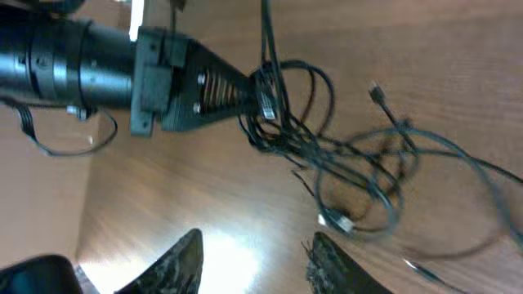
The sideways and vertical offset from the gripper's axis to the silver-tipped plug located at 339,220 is 0.096m right and 0.143m down.
